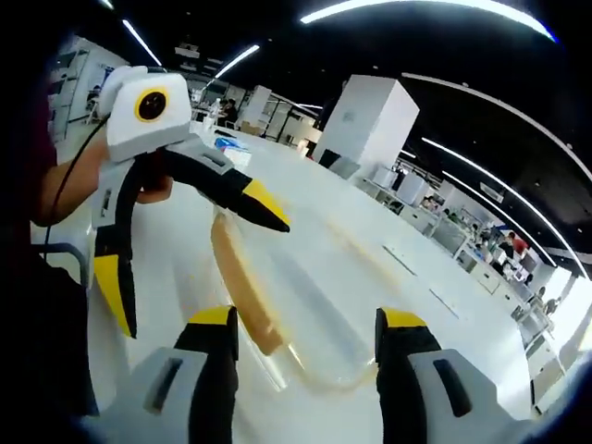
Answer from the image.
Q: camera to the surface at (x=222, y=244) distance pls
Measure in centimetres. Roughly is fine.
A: Approximately 14 centimetres.
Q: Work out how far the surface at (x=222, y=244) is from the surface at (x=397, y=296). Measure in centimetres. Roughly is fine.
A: Approximately 30 centimetres.
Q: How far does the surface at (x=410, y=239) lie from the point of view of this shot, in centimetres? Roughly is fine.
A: Approximately 71 centimetres.
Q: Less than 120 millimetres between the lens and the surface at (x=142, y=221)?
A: No.
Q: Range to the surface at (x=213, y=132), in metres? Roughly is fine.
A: Approximately 0.97 metres.
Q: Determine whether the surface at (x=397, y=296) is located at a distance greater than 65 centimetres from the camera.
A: No.
